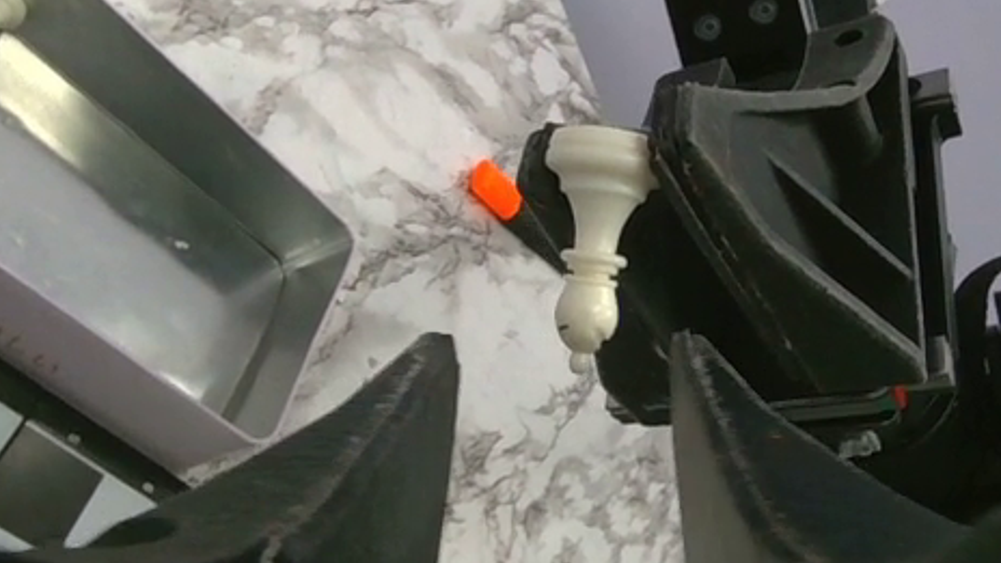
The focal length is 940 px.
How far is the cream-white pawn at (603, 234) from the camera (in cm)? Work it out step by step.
True size ≈ 3.3 cm
Edge pixels: (598, 126), (609, 337)
Size in pixels = sqrt((609 - 598)^2 + (337 - 126)^2) = 211 px
Distance from the camera = focal length * true size / size in pixels = 940 * 3.3 / 211 = 14.7 cm
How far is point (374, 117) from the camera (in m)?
0.54
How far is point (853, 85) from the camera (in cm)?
20.5
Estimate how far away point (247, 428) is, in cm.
36.5
